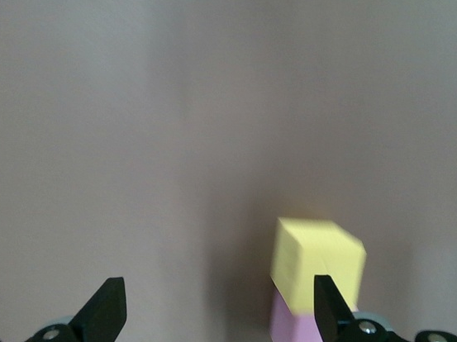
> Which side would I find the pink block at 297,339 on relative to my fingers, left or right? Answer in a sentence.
I'm going with right.
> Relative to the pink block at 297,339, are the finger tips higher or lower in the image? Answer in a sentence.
In the image, the finger tips appear higher than the pink block at 297,339.
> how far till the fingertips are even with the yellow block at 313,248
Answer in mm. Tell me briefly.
Roughly 100 millimetres.
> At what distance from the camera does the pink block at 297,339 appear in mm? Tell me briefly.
About 277 millimetres.
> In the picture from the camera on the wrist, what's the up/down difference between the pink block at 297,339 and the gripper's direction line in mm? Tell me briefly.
Just 105 millimetres down.
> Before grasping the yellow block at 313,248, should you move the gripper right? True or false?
True.
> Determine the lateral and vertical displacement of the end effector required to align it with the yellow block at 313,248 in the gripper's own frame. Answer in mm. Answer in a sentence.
Move the gripper 72 millimetres right and 22 millimetres down.
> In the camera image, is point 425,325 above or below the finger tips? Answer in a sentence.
In the camera image, point 425,325 is below the finger tips.
